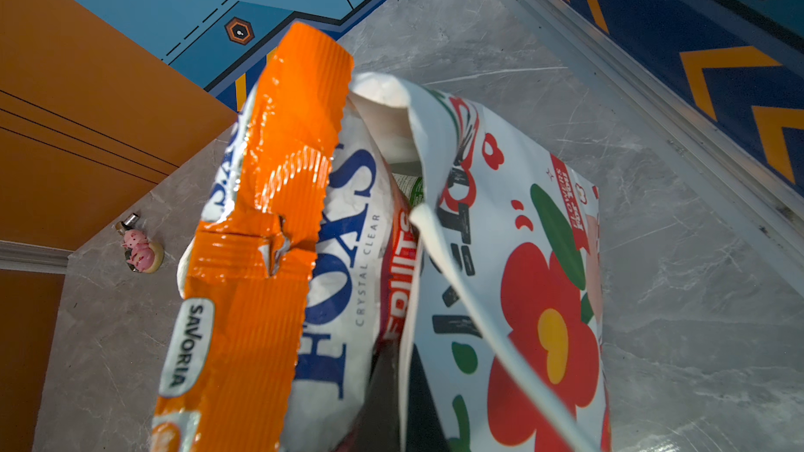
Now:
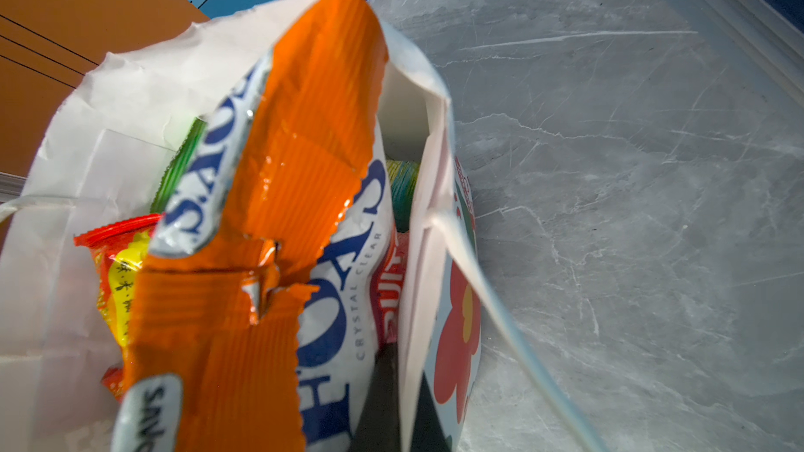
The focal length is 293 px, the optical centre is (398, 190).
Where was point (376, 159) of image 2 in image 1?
moved
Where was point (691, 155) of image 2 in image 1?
[571, 156]
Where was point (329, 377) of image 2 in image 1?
moved
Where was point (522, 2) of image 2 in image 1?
[446, 50]
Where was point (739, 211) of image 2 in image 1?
[605, 194]
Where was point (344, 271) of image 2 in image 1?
moved
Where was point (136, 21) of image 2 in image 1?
[108, 78]
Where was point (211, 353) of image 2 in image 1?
moved
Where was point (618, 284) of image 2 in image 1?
hidden
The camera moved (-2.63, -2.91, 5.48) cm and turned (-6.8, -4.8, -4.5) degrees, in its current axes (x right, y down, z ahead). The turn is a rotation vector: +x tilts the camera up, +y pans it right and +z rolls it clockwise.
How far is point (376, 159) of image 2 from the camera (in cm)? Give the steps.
In image 1: it moved, so can't triangulate
Depth by eye ~ 7.6 cm
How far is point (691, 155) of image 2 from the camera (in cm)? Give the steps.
In image 1: (571, 156)
Lens distortion: small
Corrected for the turn = (571, 156) rotated by (6.8, 4.8, 4.5) degrees = (613, 133)
Parallax in x = 613 - 691 = -78 px
Pixels from centre = 613 - 398 = 215 px
Depth = (focal length * move right - pixels from centre * move ahead) / parallax = (293 * (-2.63) - 215 * 5.48) / (-78) = (-770.59 - 1178.2) / (-78) = -1948.79 / (-78) = 25.0 cm
